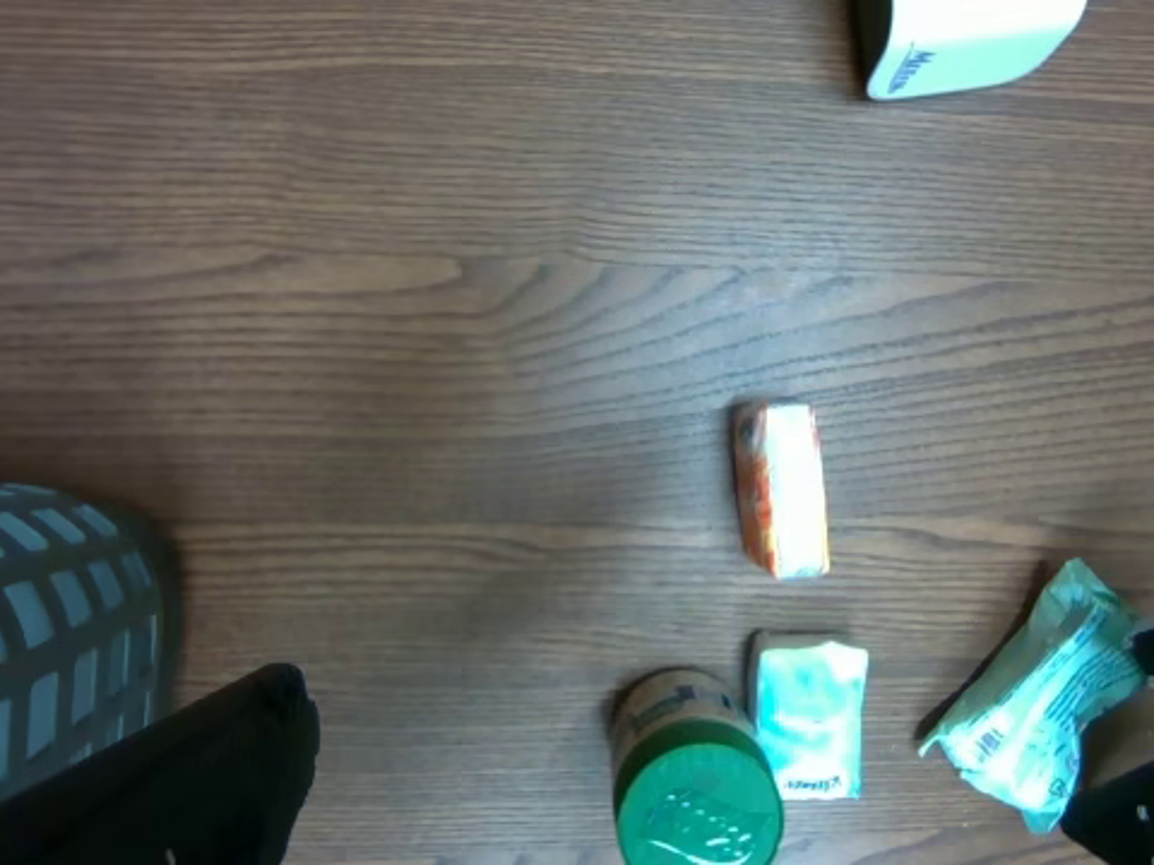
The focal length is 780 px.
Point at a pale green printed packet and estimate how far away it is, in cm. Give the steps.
Position in the image: (1063, 673)
Opposite edges: (983, 792), (1126, 607)
Size in the image = sqrt((1126 - 983)^2 + (792 - 607)^2) = 234 px
Real size ≈ 11.4 cm
Distance from the camera = focal length * real size / size in the image = 780 * 11.4 / 234 = 38.0 cm
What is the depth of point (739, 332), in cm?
37.6
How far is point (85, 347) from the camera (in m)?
0.341
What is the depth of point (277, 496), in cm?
35.4
